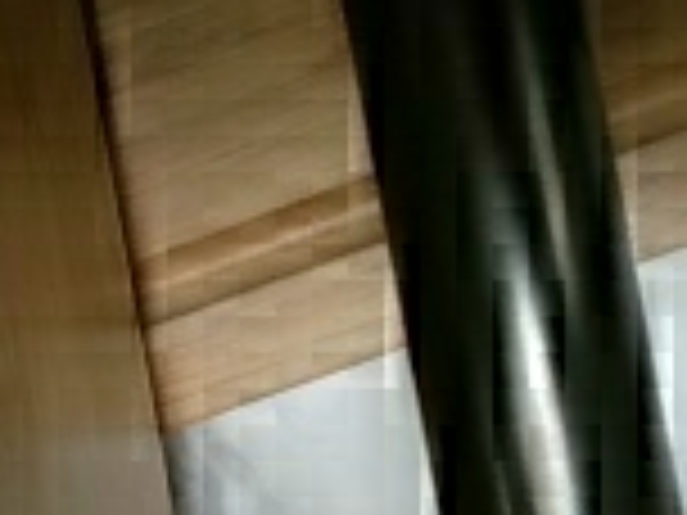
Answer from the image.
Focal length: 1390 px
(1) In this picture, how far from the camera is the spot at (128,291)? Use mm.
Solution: I'd say 197 millimetres.
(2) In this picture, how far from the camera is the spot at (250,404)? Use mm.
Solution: I'd say 214 millimetres.
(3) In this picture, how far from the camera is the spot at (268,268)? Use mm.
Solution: I'd say 202 millimetres.
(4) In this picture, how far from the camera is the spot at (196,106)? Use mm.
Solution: I'd say 199 millimetres.
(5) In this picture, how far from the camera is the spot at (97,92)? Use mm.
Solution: I'd say 200 millimetres.
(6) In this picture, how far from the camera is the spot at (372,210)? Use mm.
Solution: I'd say 201 millimetres.
